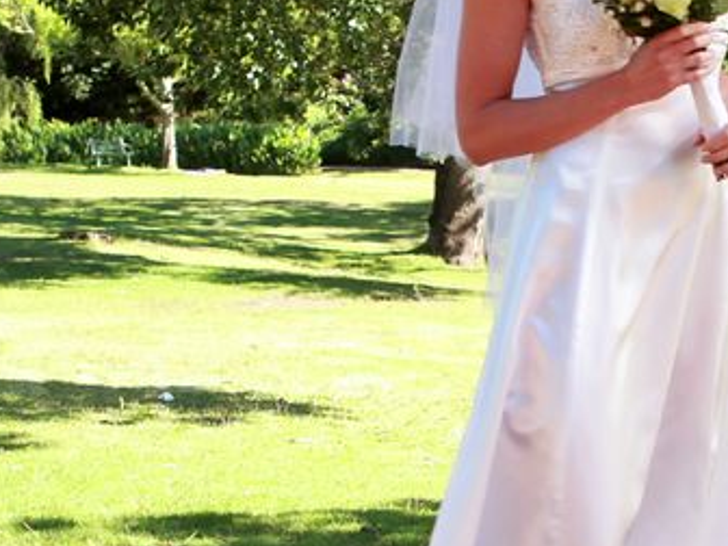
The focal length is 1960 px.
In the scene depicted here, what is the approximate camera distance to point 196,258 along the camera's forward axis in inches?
953

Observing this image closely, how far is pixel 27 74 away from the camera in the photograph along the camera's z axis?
2185 inches

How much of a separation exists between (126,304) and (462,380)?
590 centimetres

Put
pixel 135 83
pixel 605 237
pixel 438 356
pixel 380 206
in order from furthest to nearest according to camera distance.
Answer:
1. pixel 135 83
2. pixel 380 206
3. pixel 438 356
4. pixel 605 237

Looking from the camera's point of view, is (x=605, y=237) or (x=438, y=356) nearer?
(x=605, y=237)

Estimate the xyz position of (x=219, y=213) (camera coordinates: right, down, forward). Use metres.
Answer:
(-2.42, -1.01, 33.85)

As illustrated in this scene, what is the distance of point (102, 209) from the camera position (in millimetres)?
33561

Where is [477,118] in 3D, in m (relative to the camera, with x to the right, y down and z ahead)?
(0.24, -0.32, 4.10)

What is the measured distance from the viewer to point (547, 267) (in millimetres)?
3983

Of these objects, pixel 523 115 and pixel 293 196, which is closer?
pixel 523 115

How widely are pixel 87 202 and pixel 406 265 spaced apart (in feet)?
42.0

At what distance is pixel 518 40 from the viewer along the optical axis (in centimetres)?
410

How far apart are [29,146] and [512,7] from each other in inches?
1988

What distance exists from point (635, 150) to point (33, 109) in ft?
162

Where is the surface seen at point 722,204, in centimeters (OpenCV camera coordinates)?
(77, -15, 415)

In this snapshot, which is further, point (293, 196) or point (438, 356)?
point (293, 196)

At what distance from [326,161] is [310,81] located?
112ft

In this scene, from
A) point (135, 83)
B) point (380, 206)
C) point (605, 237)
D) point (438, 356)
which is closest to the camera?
point (605, 237)

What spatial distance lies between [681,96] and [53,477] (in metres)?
5.56

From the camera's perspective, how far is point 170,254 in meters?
24.6

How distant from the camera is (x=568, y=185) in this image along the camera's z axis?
13.1 feet

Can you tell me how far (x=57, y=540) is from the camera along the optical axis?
7717mm

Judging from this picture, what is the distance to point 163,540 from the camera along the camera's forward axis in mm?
7700
